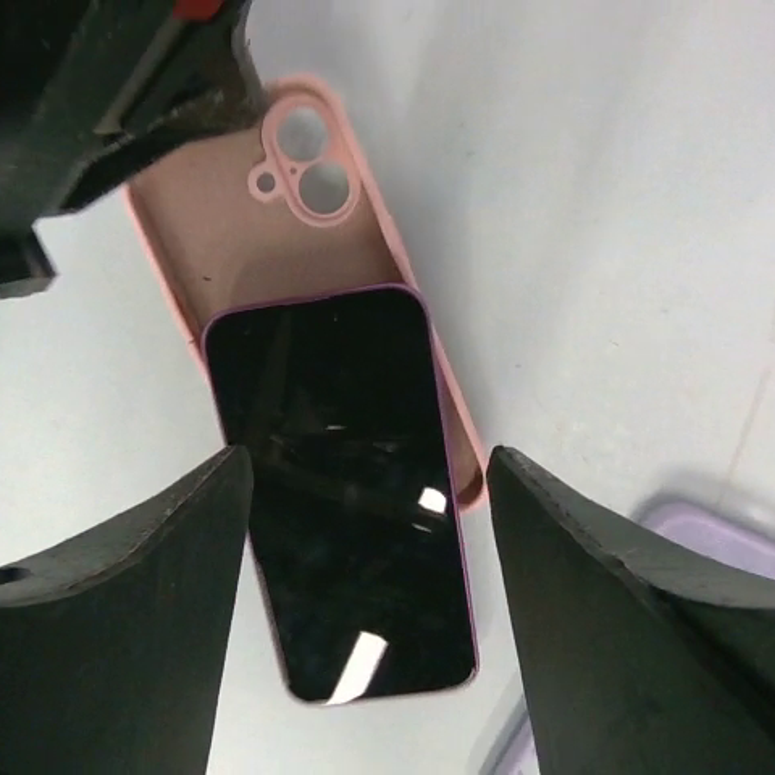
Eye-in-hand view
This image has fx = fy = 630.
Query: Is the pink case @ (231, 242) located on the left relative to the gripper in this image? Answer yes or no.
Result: Yes.
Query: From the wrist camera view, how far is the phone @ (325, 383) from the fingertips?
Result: 5.9 cm.
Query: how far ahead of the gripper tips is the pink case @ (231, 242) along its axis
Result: 9.5 cm.
